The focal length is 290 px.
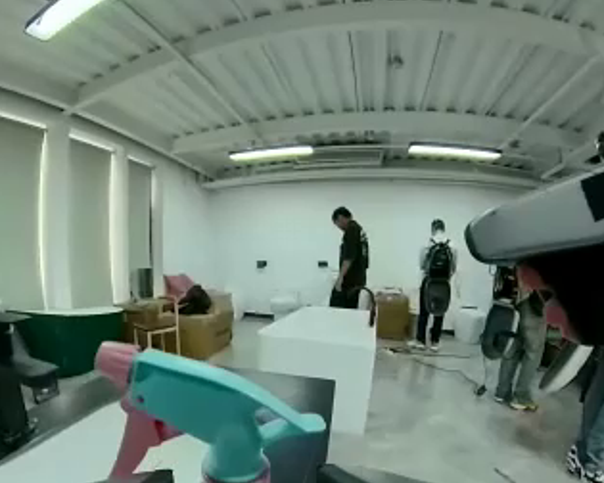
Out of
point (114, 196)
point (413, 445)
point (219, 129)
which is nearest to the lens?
point (413, 445)

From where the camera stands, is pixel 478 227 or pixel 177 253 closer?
pixel 478 227

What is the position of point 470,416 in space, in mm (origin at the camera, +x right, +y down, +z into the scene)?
(1315, 1182, 1786)

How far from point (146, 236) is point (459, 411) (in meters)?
4.17

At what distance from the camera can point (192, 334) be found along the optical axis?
2.57 metres

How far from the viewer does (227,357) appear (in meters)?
2.72

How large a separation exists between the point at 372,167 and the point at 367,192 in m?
0.41

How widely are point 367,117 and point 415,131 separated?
0.57 meters

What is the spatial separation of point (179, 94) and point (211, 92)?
1.379 feet

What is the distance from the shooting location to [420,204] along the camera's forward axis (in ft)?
15.09

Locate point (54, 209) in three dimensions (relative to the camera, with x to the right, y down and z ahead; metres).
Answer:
(-2.393, -0.484, 2.331)

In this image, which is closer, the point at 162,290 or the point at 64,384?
the point at 64,384

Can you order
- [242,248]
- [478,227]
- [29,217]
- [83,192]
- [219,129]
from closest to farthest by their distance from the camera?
[478,227], [29,217], [83,192], [219,129], [242,248]

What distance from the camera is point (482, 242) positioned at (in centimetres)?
14.1

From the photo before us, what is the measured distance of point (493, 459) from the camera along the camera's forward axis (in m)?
1.28

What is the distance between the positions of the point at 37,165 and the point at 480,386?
466.0cm

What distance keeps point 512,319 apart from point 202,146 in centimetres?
396.1

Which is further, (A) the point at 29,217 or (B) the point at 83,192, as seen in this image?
(B) the point at 83,192

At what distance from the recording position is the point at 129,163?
11.584 ft

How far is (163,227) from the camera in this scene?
399.7 cm

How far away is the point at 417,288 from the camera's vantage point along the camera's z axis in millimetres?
4544

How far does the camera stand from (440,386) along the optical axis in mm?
2340

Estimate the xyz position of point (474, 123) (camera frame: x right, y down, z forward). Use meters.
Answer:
(1.979, -1.429, 3.298)
